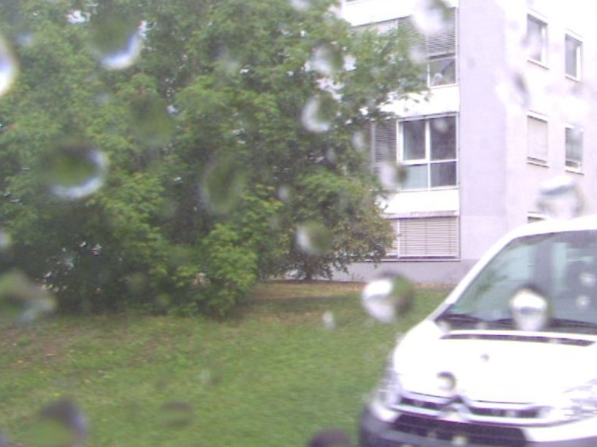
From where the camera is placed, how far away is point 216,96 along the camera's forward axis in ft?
33.0

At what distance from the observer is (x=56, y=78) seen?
32.1 feet

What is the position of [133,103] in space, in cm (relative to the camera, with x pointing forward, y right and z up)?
(1128, -220, 158)

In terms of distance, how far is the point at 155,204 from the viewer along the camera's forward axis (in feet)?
39.0

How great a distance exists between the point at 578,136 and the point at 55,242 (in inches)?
754

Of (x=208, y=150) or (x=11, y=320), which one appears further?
(x=208, y=150)

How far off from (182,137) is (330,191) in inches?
117

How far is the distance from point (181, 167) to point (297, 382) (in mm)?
4358

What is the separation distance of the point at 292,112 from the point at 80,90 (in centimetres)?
315

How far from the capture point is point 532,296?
5603 mm

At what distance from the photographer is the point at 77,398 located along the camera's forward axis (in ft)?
26.6

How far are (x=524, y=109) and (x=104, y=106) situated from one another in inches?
593

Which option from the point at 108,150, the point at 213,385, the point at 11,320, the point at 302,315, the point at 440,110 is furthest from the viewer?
the point at 440,110

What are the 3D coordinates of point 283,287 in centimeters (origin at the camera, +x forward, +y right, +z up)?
(1907, -32, -152)

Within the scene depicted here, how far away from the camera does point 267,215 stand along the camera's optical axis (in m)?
11.3

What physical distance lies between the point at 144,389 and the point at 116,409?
2.51 ft

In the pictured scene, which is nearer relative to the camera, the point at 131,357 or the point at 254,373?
the point at 254,373

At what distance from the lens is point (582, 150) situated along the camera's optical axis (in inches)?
1009

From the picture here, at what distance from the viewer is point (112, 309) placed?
12421mm

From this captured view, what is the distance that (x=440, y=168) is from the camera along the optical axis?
2544 cm

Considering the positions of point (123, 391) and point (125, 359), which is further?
point (125, 359)

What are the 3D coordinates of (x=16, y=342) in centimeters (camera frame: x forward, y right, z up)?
(1024, -341, -144)

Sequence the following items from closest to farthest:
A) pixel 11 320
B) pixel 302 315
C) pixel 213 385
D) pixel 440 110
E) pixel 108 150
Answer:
1. pixel 213 385
2. pixel 108 150
3. pixel 11 320
4. pixel 302 315
5. pixel 440 110
